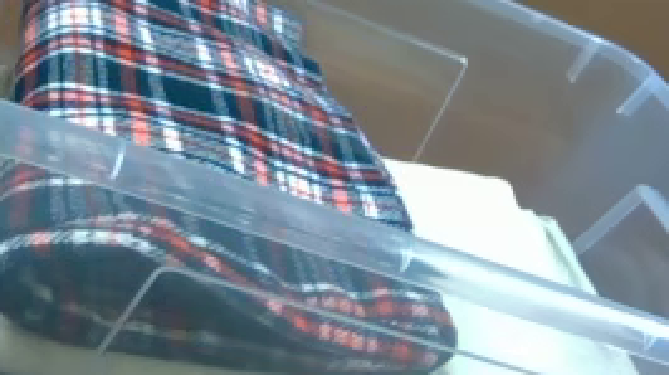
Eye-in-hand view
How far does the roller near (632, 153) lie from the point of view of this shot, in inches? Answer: not in frame
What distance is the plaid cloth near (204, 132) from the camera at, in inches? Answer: 12 inches
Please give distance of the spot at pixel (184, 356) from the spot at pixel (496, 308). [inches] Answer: 4 inches
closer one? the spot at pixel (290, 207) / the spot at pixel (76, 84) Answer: the spot at pixel (290, 207)
